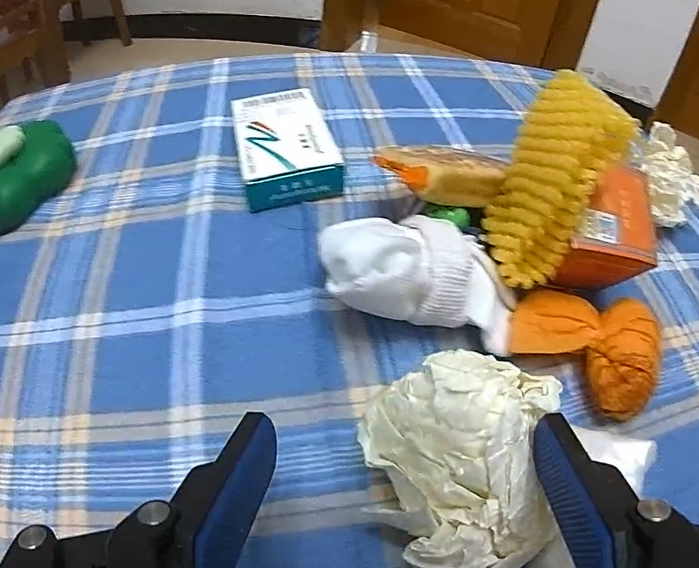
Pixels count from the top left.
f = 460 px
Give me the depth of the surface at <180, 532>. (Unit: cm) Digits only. 7
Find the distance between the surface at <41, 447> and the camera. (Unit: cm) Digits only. 14
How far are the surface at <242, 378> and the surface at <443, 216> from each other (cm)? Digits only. 11
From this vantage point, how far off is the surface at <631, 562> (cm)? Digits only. 6
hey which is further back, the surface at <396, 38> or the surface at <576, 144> surface at <396, 38>
